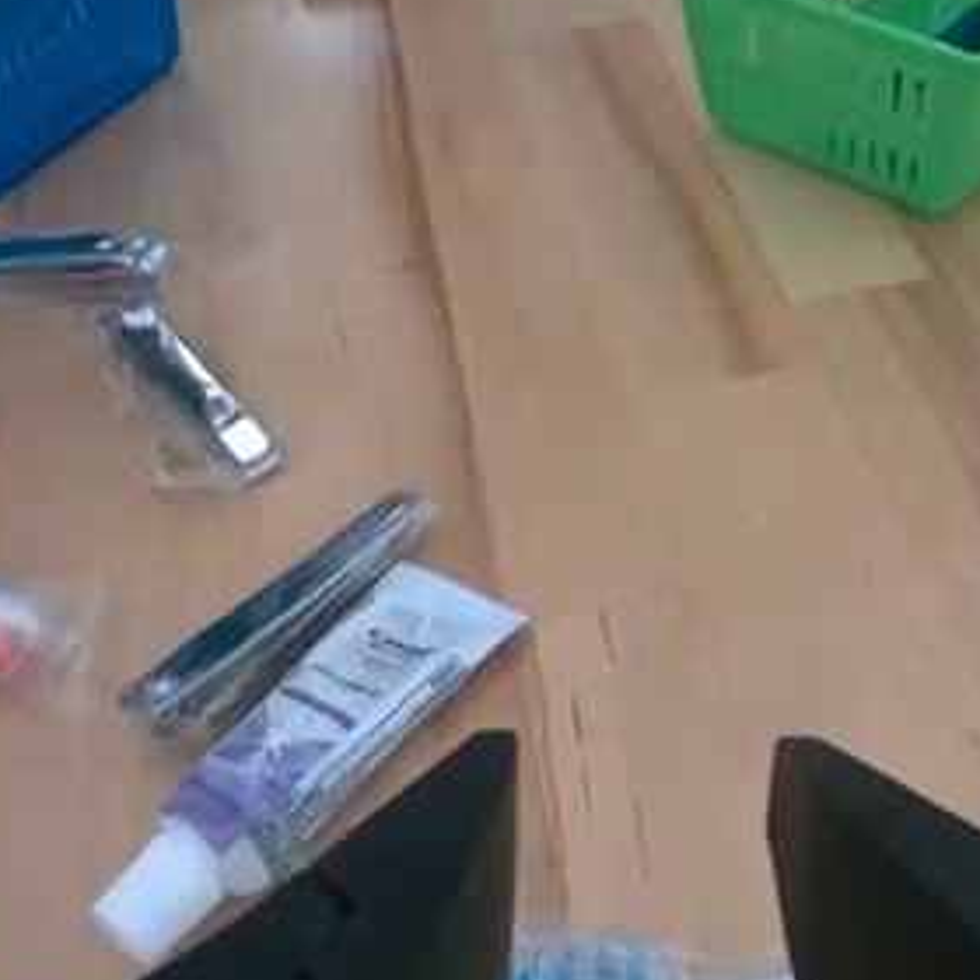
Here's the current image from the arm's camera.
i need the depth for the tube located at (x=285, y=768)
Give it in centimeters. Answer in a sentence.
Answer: The camera sees the tube located at (x=285, y=768) at a depth of 21.8 cm.
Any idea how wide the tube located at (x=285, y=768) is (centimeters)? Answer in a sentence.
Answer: The physical width of the tube located at (x=285, y=768) comes out to 2.6 cm.
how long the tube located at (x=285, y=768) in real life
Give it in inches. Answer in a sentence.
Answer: Based on the photo, the length of the tube located at (x=285, y=768) is estimated at 4.0 in.
